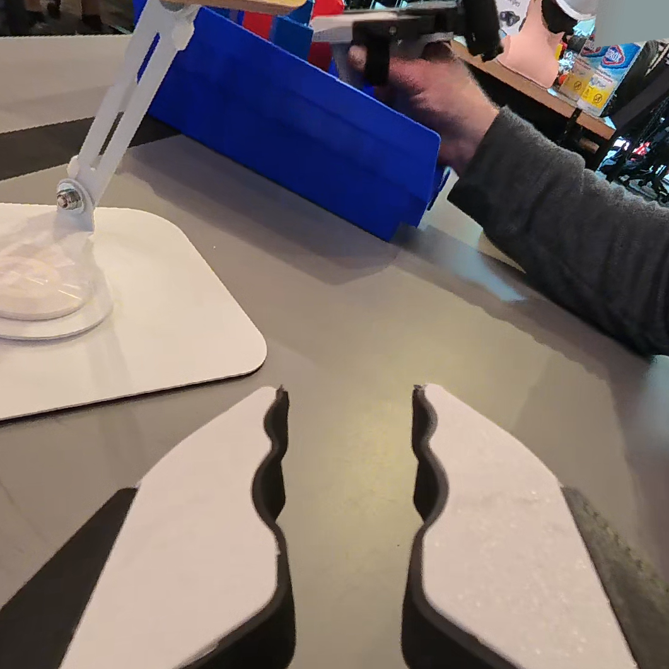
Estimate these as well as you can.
Find how much deeper the point at (304,458) is than the point at (587,603) in this image. In mm, please. Answer in JSON.
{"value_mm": 194}
Find how much deeper the point at (17,98) is than the point at (147,41) in this image. In mm, please. Answer in JSON.
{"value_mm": 185}
Find how much deeper the point at (134,264) is than the point at (24,463) in this image. In mm, please. Answer in JSON.
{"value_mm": 129}
Say the depth of the point at (648,95). In mm, please. Answer in JSON.
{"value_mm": 2028}
In the actual world, the point at (304,458) is how far from the point at (587,603) (mm)? Answer in JSON.
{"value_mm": 203}
